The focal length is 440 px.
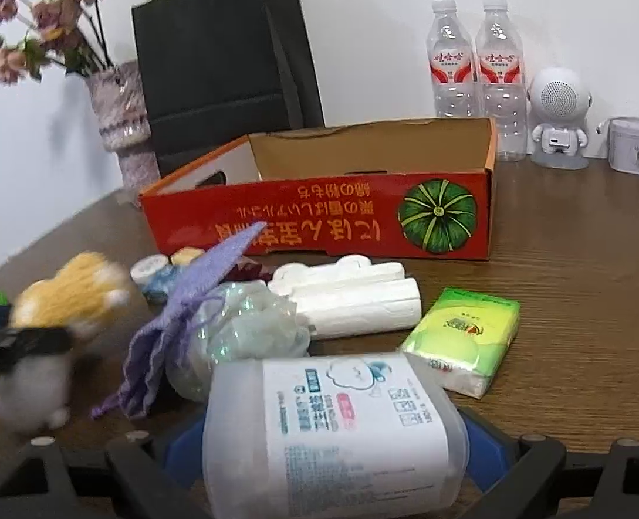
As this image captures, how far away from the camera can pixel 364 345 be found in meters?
0.25

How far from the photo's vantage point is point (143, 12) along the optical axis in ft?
1.84

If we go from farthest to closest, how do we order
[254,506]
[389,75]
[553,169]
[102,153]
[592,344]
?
1. [102,153]
2. [389,75]
3. [553,169]
4. [592,344]
5. [254,506]

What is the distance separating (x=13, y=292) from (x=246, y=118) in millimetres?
394

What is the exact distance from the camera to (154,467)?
0.07 metres

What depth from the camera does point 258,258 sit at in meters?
0.38

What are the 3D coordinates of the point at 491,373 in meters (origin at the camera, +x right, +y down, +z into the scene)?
(0.082, 0.053, 0.191)

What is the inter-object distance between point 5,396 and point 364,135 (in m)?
0.47

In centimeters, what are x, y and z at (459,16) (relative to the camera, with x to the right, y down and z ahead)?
(18.5, -34.1, 51.3)

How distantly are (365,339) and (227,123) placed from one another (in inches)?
17.68

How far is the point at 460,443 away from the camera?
3.94 inches

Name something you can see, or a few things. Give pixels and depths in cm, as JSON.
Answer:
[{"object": "red box", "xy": [325, 216], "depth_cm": 34.3}, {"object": "wipes canister", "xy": [337, 439], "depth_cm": 9.9}]

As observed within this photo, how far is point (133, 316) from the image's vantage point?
337mm

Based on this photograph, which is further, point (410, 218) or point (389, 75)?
point (389, 75)

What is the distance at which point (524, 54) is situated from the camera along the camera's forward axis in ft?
1.67

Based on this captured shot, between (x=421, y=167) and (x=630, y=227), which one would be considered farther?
(x=421, y=167)

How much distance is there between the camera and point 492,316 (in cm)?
22.2
